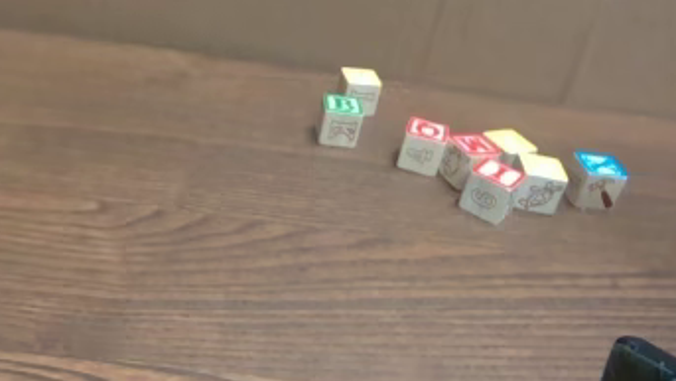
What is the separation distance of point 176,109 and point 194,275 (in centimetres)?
19.4

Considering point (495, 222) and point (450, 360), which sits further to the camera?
point (495, 222)

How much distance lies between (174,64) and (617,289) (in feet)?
1.29

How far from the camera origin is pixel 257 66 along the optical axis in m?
0.60

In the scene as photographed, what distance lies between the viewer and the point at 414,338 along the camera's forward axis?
1.147 feet

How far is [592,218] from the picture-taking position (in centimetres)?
49.0

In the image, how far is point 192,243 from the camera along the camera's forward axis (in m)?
0.37

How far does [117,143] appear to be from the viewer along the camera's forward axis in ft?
1.45

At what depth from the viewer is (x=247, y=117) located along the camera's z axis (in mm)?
510

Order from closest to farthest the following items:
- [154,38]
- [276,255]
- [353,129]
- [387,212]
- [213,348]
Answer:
[213,348] < [276,255] < [387,212] < [353,129] < [154,38]

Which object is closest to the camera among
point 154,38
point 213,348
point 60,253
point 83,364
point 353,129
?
point 83,364

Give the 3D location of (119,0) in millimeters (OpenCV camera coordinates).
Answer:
(-207, -179, 574)

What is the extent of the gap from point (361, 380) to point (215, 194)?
0.16 metres

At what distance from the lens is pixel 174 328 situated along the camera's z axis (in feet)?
1.03

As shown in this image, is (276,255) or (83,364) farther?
(276,255)

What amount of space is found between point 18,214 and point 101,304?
90 mm

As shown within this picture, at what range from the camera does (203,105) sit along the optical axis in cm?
51.2

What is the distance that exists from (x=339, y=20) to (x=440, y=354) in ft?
1.17

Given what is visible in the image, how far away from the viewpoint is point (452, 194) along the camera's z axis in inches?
18.84

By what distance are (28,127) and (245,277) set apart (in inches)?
8.18

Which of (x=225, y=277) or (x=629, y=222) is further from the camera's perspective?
(x=629, y=222)

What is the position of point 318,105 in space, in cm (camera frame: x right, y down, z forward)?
(-1.8, -7.3, 55.3)

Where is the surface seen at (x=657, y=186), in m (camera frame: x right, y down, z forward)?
(0.255, -0.005, 0.553)
